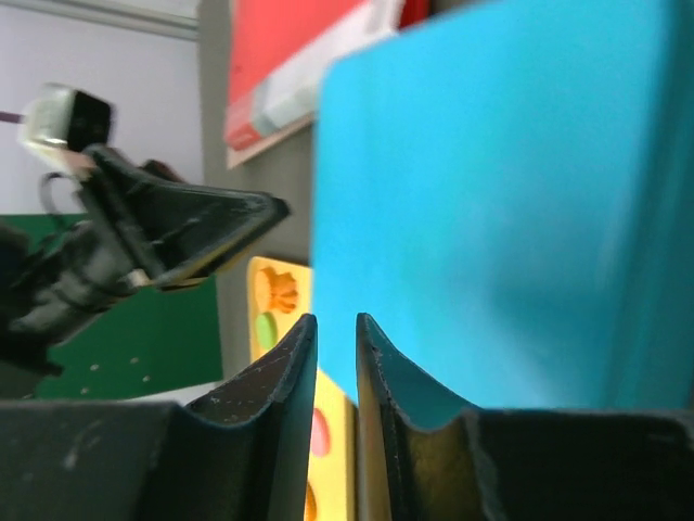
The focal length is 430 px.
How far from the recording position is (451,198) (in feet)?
0.52

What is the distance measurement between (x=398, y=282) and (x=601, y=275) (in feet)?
0.29

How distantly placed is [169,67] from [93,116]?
1.722 feet

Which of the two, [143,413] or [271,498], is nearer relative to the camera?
[143,413]

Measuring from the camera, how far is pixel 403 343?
0.625 ft

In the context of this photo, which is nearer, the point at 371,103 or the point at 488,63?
the point at 488,63

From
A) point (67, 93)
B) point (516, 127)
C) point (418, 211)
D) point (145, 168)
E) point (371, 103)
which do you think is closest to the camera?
point (516, 127)

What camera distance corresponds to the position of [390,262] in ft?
0.64

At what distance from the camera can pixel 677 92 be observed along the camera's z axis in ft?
0.34

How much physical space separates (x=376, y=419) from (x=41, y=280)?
12.30 inches

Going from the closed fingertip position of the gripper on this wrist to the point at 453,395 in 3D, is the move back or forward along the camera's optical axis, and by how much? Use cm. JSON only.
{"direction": "back", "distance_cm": 6.9}

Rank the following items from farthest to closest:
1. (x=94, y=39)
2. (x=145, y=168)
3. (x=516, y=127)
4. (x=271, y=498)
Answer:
(x=94, y=39) > (x=145, y=168) > (x=516, y=127) > (x=271, y=498)

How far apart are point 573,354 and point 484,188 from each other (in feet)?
0.20

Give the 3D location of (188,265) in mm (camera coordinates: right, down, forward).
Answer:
(-99, 1, 264)

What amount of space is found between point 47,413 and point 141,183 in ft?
0.87

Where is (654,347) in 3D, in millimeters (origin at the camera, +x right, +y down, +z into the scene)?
(97, 26, 132)

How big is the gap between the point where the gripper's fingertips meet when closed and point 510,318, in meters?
0.06

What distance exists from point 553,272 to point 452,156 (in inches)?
2.25

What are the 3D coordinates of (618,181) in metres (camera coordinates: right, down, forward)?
(0.069, -0.021, 0.107)

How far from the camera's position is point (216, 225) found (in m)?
0.27

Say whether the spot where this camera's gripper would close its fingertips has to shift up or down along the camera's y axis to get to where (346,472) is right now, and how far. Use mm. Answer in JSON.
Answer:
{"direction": "down", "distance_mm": 156}

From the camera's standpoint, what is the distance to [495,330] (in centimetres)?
14.5

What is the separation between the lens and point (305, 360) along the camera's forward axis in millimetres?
102

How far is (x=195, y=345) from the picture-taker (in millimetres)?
693

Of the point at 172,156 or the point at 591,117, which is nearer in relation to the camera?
the point at 591,117

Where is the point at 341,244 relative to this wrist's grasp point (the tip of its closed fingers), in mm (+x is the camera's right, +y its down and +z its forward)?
(0, -31, 86)

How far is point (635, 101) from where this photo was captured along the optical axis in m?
0.10
